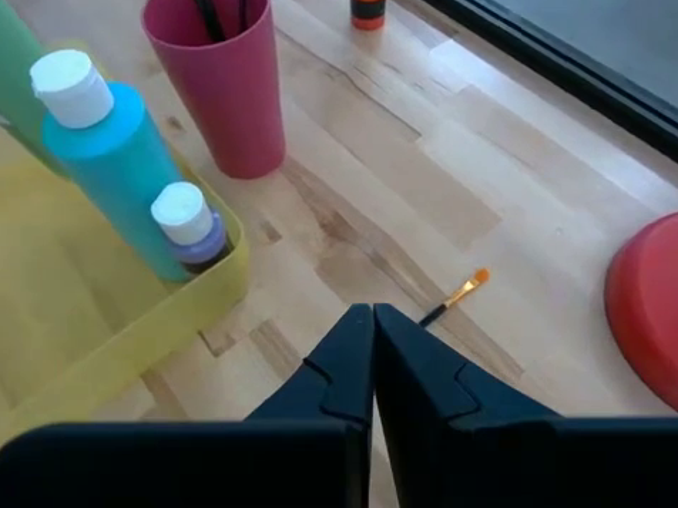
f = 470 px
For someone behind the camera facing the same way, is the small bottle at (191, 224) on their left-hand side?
yes
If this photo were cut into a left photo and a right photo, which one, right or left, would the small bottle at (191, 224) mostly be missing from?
right
